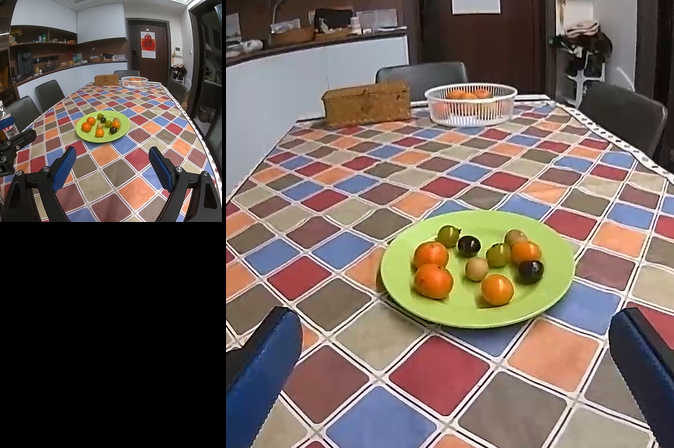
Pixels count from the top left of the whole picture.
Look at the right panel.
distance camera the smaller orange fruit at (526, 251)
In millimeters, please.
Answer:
424 mm.
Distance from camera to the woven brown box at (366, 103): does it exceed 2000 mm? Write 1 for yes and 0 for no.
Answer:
0
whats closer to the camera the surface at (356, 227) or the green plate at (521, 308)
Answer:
The green plate at (521, 308).
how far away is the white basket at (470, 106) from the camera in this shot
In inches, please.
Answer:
36.8 in.
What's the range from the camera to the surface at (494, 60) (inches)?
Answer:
96.1 in.
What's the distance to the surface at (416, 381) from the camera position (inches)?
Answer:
12.3 in.
